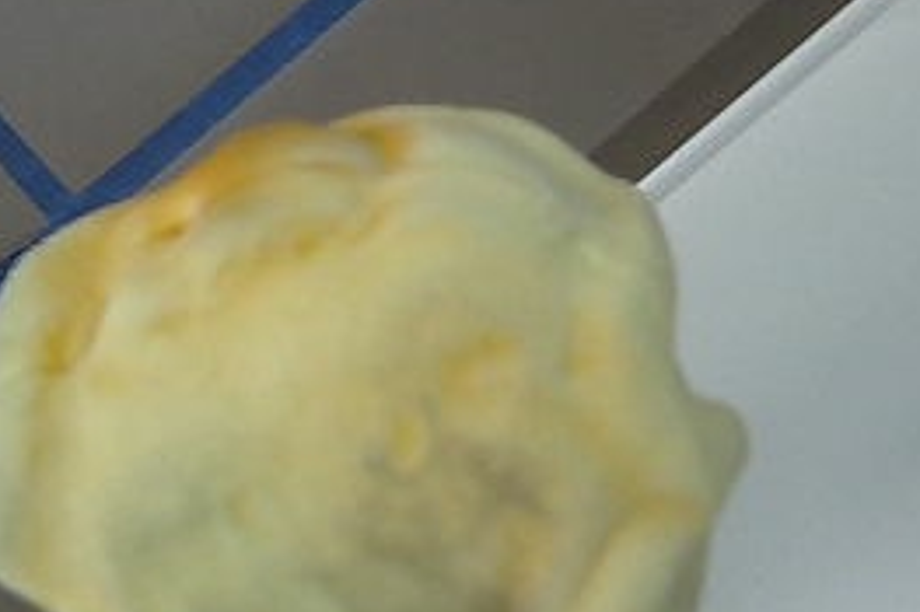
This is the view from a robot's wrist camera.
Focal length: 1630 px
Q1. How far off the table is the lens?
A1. The camera is at 17.6 in.

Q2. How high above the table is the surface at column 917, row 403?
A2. Its height is 0.0 in.

